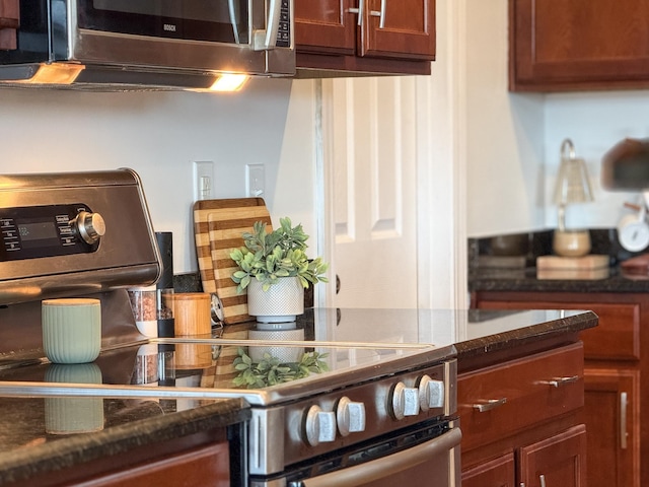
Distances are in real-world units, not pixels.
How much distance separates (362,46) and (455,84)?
1142 mm

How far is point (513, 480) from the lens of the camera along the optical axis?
243 centimetres

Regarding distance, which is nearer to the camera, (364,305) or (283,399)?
(283,399)

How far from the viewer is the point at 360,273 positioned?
3271 millimetres

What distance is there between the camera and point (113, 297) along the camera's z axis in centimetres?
222

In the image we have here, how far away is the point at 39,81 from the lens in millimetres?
1876

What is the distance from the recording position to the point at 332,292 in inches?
121

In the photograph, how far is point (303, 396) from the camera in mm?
1719

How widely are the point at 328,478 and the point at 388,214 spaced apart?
5.74 feet

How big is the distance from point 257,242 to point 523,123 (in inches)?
73.8

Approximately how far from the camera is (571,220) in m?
4.30

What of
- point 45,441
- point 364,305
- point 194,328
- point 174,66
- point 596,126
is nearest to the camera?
point 45,441

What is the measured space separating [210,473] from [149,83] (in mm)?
765

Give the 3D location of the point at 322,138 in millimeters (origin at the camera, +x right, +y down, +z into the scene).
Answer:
(-4, -268, 2979)

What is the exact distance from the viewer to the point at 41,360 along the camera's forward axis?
2000 mm

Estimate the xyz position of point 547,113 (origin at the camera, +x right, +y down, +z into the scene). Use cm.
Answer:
(83, -48, 433)

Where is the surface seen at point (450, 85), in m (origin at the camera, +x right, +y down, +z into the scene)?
(0.39, -0.48, 3.58)

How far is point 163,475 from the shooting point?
60.2 inches

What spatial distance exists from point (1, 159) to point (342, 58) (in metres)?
0.78

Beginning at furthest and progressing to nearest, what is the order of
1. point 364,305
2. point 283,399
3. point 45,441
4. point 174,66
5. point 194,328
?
1. point 364,305
2. point 194,328
3. point 174,66
4. point 283,399
5. point 45,441

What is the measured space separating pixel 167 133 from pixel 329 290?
2.50ft

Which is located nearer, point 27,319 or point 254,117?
point 27,319
